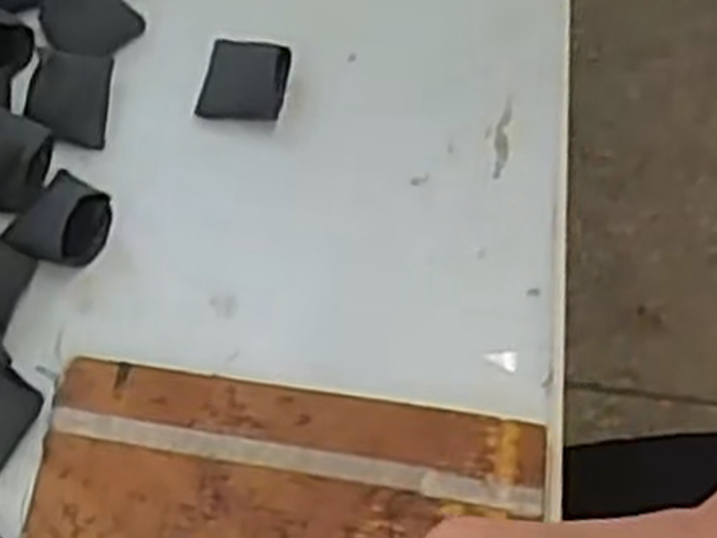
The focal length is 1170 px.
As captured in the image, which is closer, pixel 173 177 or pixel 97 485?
pixel 97 485

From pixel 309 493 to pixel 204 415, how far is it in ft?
0.157

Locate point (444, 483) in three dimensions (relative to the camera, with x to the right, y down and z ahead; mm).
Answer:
(29, 76, 418)

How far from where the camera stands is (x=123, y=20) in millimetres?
512

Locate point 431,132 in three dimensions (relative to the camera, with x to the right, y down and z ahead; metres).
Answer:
(0.030, -0.058, 0.508)

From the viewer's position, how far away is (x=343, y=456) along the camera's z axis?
0.419 m

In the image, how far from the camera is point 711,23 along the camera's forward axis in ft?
5.059

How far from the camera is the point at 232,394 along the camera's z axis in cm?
42.7

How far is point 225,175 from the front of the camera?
0.488 m

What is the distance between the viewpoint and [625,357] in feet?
4.306

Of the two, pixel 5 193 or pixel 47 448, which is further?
pixel 5 193

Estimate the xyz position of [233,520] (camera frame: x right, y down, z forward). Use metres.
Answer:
(-0.044, 0.088, 0.404)

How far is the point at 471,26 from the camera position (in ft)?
1.782

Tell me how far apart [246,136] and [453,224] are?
95mm

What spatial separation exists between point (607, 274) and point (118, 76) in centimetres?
94.9

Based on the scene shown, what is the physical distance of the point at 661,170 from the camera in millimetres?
1455

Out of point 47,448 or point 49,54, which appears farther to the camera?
point 49,54

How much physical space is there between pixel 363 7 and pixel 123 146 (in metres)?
0.131

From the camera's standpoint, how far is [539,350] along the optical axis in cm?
45.8

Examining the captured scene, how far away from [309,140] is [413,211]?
2.13 inches

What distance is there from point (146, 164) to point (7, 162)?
0.194ft
